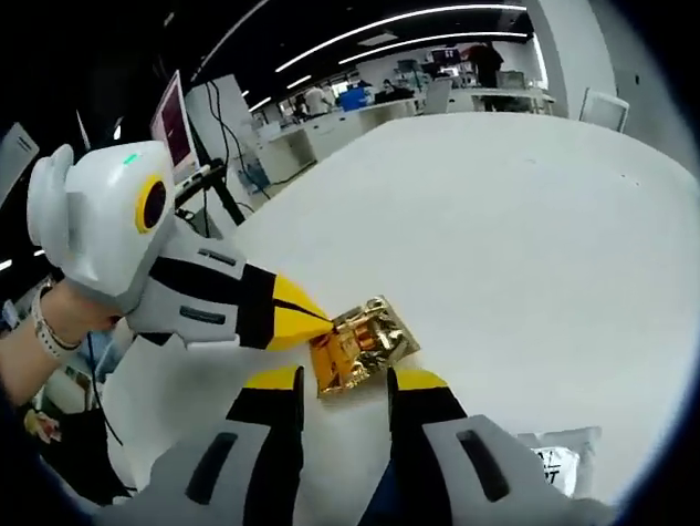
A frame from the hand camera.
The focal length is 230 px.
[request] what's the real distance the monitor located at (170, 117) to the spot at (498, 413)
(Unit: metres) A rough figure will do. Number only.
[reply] 0.68
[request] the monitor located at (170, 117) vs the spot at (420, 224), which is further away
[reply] monitor located at (170, 117)
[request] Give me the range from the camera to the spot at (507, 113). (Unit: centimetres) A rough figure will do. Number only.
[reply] 53
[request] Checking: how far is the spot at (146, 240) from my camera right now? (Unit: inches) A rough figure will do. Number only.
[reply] 3
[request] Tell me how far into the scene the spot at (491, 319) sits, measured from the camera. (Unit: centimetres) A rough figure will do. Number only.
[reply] 12
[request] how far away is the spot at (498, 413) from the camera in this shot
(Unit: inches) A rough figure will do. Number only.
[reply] 3
